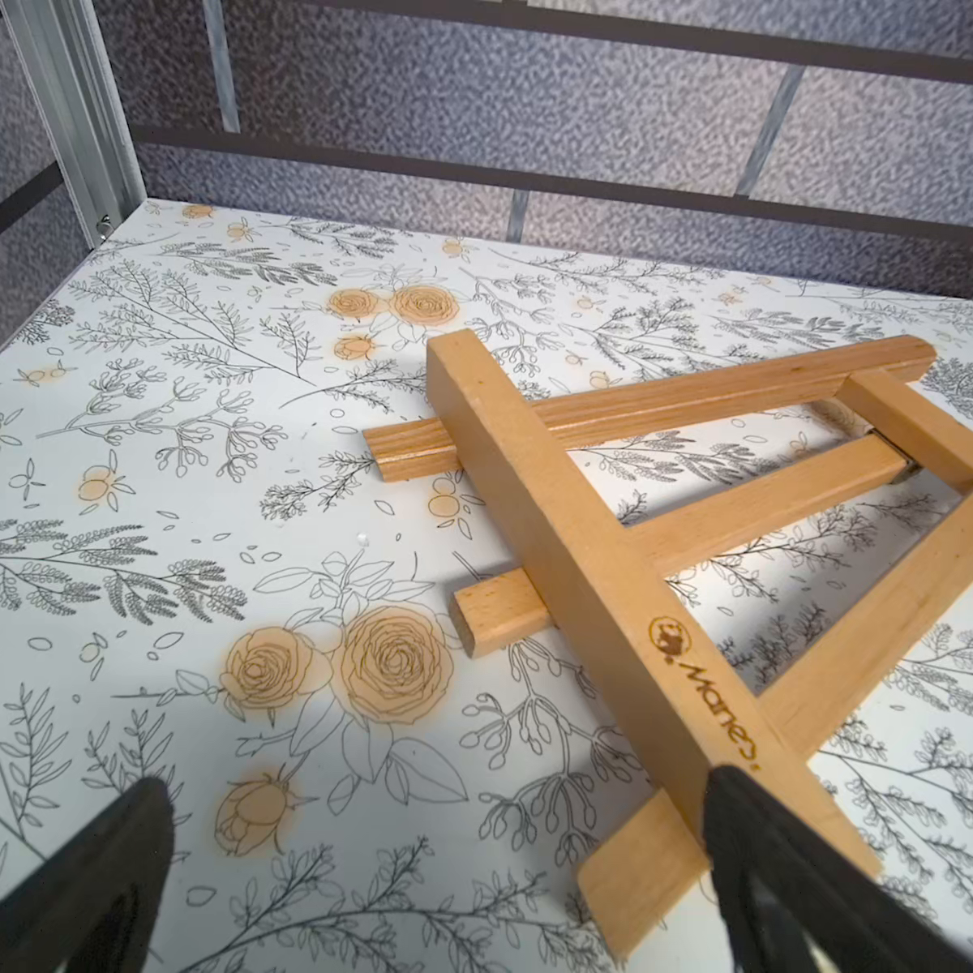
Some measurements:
How far across, left or right, is the wooden easel at <586, 585> from the jaws, in m? Use a full sentence.
I need to move sideways to line up with the wooden easel at <586, 585>, and the move is 0.045 metres right.
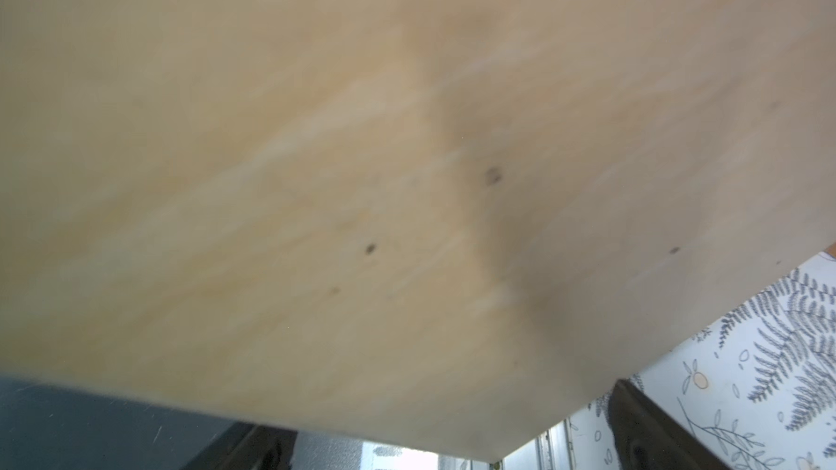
How far across, left or right, is the board at <236, 125> from the jaws, in m? Use a full sentence.
I need to move sideways to line up with the board at <236, 125>, and the move is 0.028 metres left.
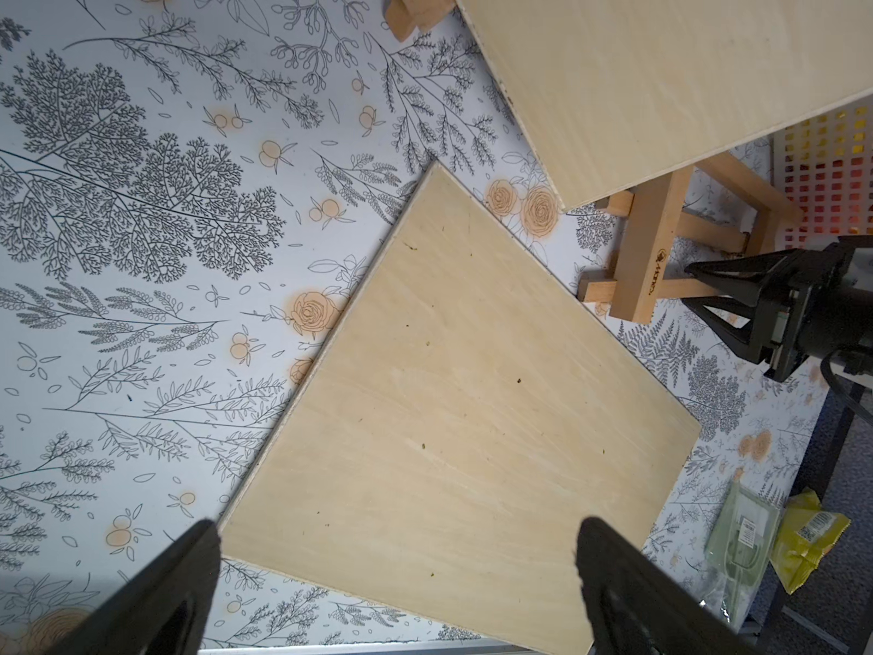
How far across, left or right, is the plywood board at <478, 421> from the jaws, in m? Use a full sentence.
I need to move sideways to line up with the plywood board at <478, 421>, and the move is 0.072 metres right.
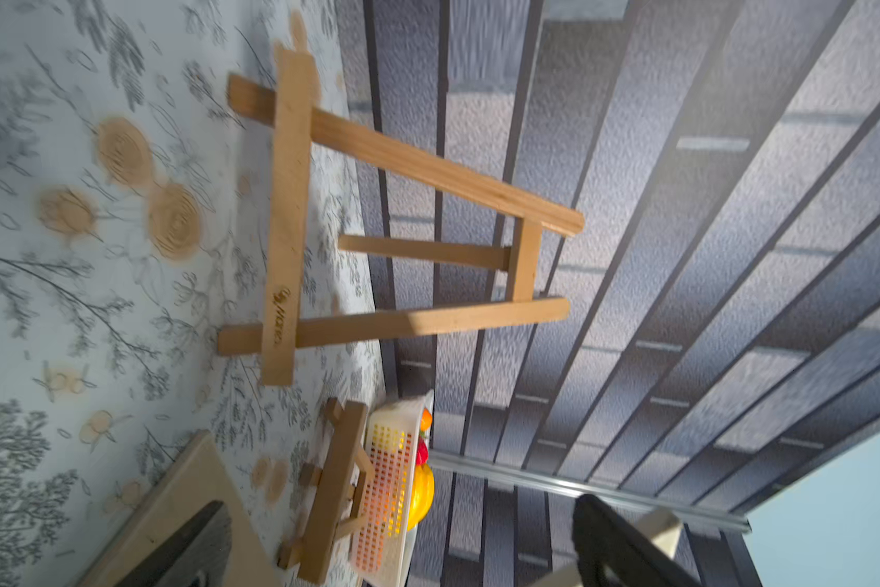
How far across, left or right, is the wooden easel at <281, 107> from the jaws, in m? Use a full sentence.
I need to move sideways to line up with the wooden easel at <281, 107>, and the move is 0.066 metres left.
